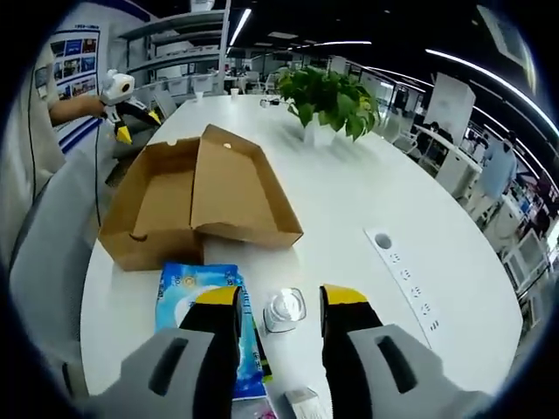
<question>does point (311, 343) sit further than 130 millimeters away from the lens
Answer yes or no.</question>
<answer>Yes</answer>
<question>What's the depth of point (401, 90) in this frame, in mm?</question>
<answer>3884</answer>
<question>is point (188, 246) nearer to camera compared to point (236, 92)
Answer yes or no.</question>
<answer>Yes</answer>
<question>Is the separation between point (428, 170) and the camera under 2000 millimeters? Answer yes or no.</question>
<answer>No</answer>
